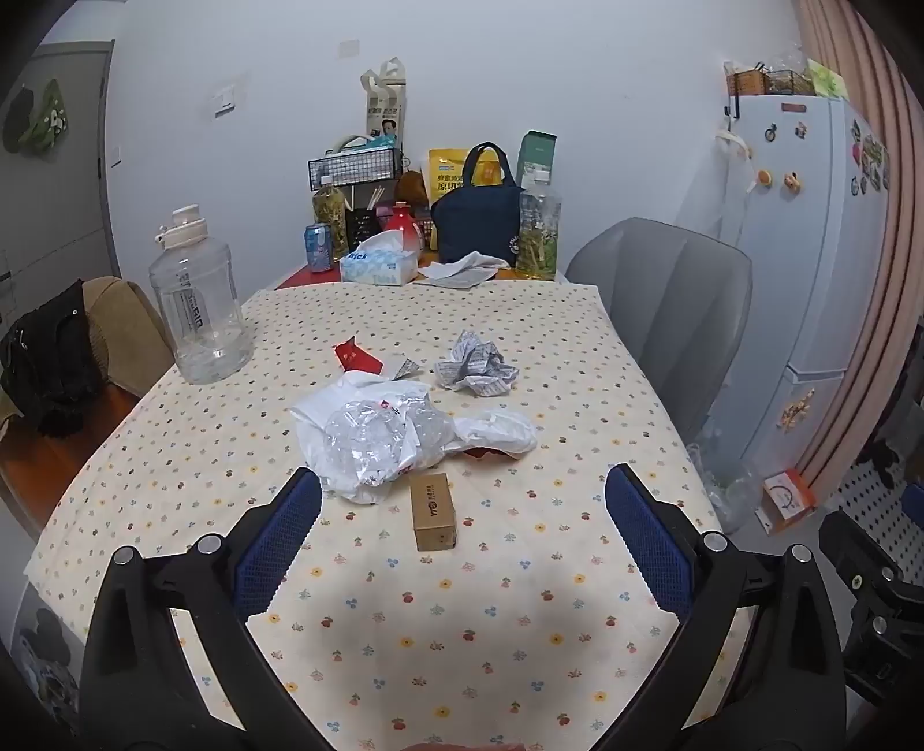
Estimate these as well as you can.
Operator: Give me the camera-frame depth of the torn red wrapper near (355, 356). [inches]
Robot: About 16.3 inches from the camera.
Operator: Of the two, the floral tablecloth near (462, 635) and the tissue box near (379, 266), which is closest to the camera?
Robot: It looks like the floral tablecloth is nearer.
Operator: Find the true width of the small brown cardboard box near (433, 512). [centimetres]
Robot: Approximately 2.8 centimetres.
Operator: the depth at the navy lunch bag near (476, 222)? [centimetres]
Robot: Approximately 73.0 centimetres.
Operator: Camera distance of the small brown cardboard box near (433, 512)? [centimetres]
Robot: About 21.4 centimetres from the camera.
